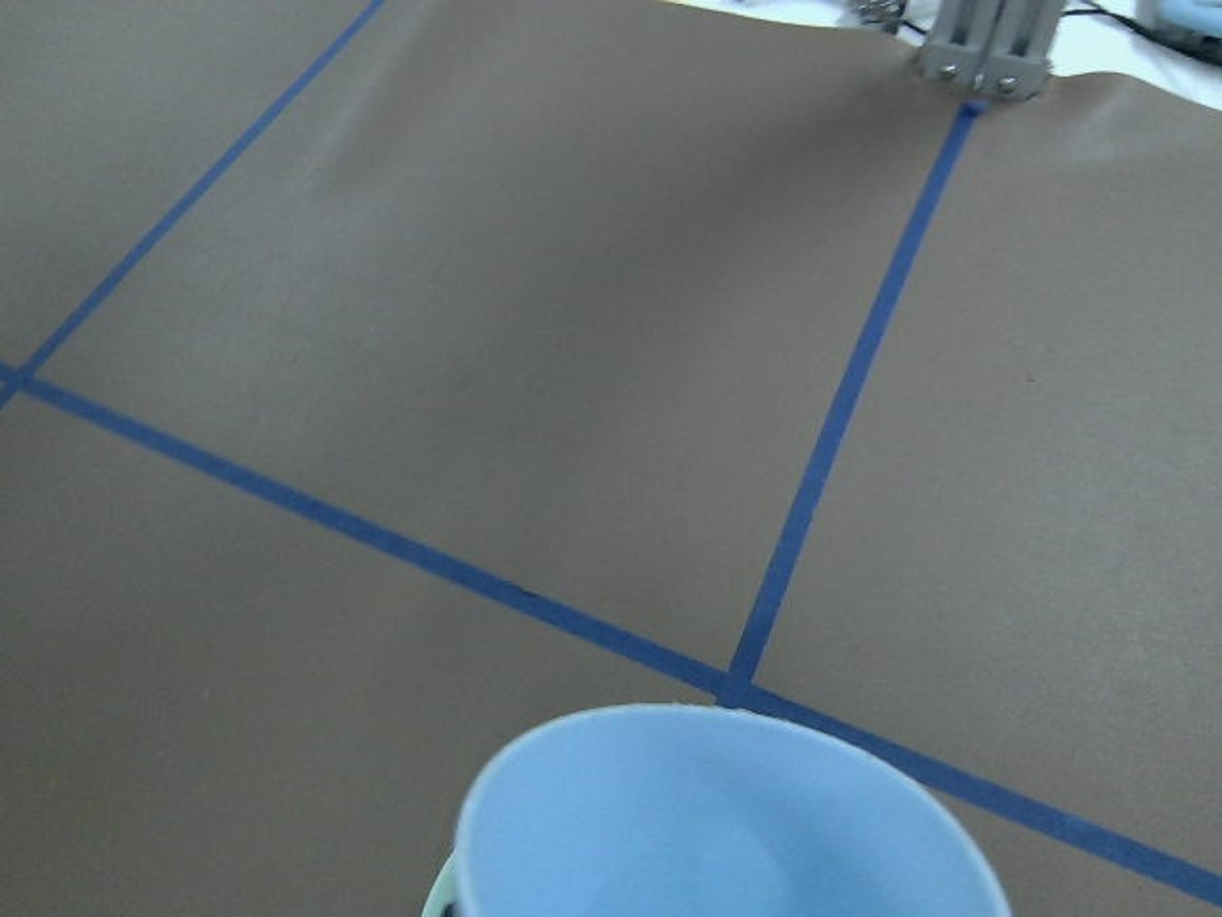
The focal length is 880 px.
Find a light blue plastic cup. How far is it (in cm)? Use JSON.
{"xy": [715, 826], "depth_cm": 18.8}
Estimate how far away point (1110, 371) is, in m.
0.405
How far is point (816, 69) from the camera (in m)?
0.534
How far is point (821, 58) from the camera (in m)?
0.539
